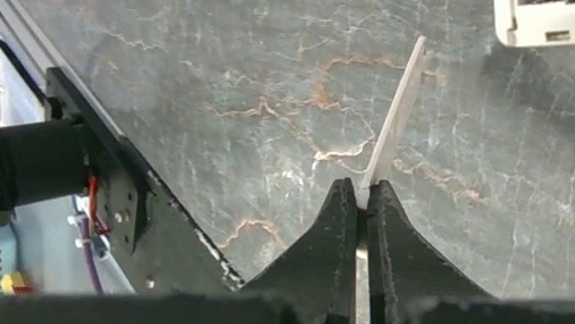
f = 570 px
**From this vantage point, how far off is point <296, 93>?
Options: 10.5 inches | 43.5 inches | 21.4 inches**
10.5 inches

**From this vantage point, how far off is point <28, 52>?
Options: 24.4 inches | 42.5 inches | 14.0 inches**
24.4 inches

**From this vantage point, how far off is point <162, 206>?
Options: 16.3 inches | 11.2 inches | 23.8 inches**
16.3 inches

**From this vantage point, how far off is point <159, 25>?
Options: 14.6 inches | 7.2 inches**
14.6 inches

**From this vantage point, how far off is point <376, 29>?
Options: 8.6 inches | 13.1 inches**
8.6 inches

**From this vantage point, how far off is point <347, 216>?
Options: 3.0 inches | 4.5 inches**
4.5 inches

